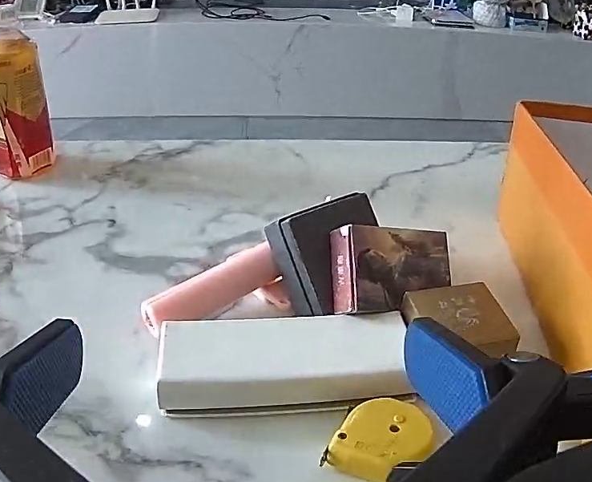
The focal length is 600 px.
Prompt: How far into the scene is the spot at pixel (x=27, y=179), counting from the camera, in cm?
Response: roughly 57.4cm

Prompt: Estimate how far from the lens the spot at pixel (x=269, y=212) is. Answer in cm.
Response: roughly 53.8cm

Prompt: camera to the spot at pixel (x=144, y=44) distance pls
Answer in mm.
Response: roughly 1680mm

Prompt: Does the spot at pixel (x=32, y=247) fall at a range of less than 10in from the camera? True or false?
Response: false

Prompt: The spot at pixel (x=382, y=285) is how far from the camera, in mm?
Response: roughly 380mm

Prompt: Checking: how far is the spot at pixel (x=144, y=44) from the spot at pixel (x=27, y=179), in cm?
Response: roughly 123.5cm

